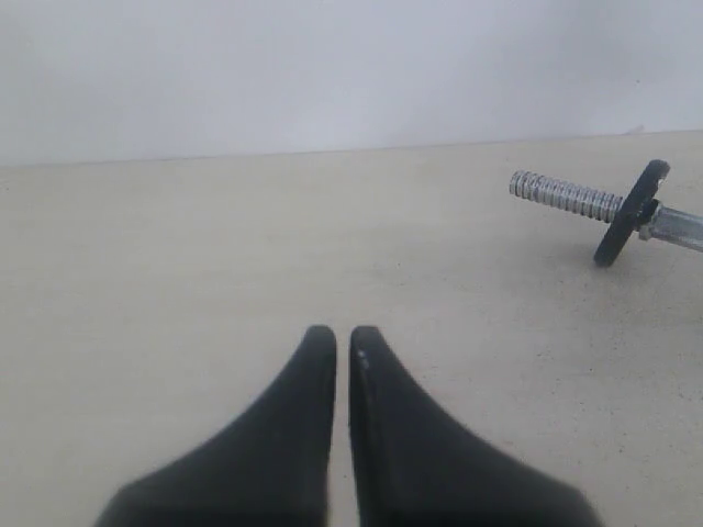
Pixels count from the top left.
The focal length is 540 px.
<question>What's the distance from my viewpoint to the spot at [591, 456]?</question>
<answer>0.272 m</answer>
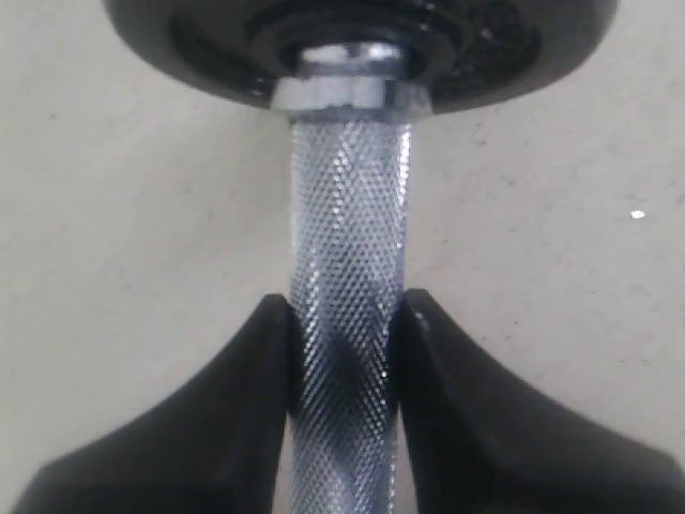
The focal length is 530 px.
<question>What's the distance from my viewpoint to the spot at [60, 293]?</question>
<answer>0.157 m</answer>
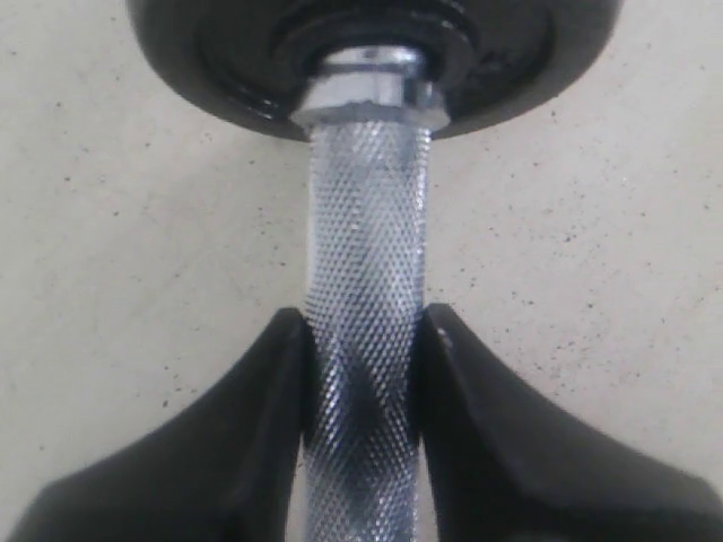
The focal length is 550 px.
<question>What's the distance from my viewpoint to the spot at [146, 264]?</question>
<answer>0.147 m</answer>
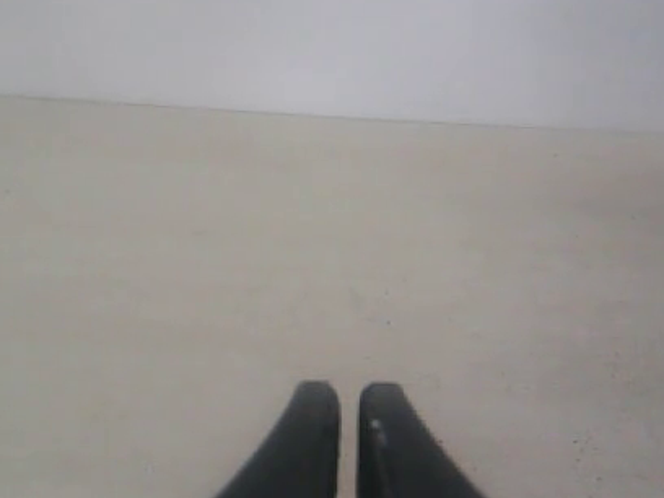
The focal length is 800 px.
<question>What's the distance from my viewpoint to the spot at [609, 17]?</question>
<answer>0.564 m</answer>
